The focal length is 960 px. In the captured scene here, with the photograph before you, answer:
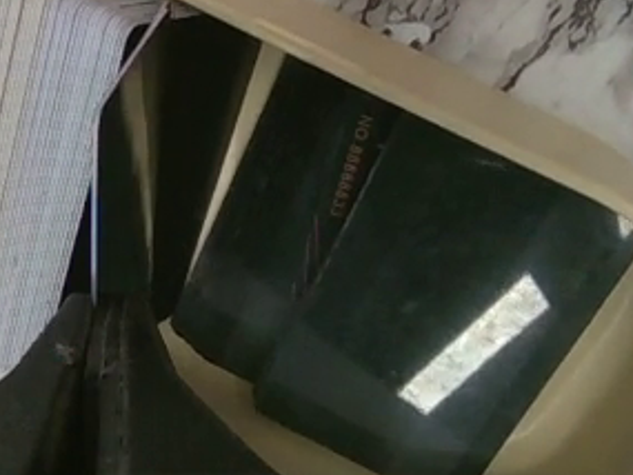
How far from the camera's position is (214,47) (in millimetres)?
198

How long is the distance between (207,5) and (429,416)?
11.1 centimetres

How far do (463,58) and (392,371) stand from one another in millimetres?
72

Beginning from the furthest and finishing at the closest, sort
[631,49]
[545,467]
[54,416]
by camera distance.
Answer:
[545,467] → [631,49] → [54,416]

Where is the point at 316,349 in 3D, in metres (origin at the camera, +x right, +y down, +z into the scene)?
(-0.001, 0.026, 0.231)

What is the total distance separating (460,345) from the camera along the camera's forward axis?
22.1 centimetres

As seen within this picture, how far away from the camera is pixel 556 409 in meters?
0.230

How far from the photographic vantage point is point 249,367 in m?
0.242

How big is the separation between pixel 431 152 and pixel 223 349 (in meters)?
0.077

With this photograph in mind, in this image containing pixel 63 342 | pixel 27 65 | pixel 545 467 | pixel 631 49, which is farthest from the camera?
pixel 545 467

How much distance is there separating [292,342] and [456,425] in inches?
1.63

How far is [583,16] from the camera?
0.208 m

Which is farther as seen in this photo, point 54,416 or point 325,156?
point 325,156

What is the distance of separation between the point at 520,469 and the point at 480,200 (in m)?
0.070

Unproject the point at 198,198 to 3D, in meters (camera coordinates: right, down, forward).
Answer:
(-0.028, -0.009, 0.222)

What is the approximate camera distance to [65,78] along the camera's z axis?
0.173 metres

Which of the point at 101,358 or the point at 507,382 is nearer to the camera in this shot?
the point at 101,358

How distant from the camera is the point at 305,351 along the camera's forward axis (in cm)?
23.2

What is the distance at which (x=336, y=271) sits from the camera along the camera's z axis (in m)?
0.222

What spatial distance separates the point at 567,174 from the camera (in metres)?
0.172

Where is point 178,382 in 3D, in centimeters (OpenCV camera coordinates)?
(-1.5, 1.6, 10.5)

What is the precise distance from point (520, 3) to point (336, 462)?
11.5cm
